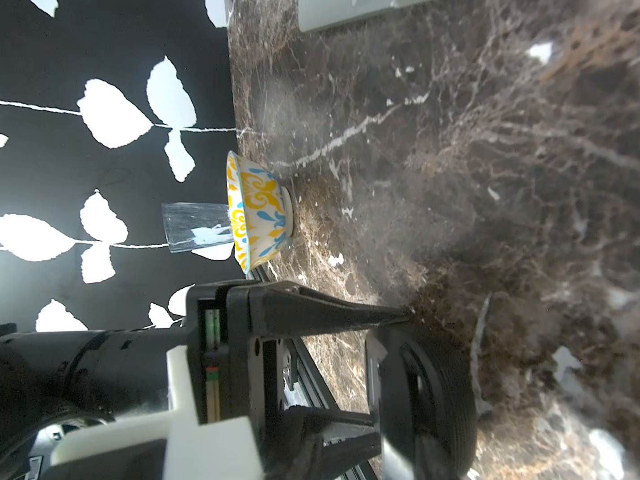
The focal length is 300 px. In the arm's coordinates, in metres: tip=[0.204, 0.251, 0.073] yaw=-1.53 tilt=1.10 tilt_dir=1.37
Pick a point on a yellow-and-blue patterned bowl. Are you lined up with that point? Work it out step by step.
Yellow-and-blue patterned bowl: at (257, 213)
Going straight down, the gripper lands at: (451, 411)
Gap right in the image ≈ -0.232 m
Gap up in the image ≈ 0.055 m
Image right, in the arm's axes = (cos(yaw), sin(yaw)) = (cos(-1.53), sin(-1.53)) = (0.041, -0.999)
Image up, in the arm's axes = (-sin(yaw), cos(yaw)) = (0.999, 0.041)
Move = gap right × image right + gap up × image up = -0.232 × (0.041, -0.999) + 0.055 × (0.999, 0.041) = (0.045, 0.234) m
Target = tip + move = (0.204, 0.251) + (0.045, 0.234) = (0.249, 0.485) m
Distance to move = √(0.045² + 0.234²) = 0.238 m
Lined up (within 0.02 m)? 0.238 ≥ 0.02, so no
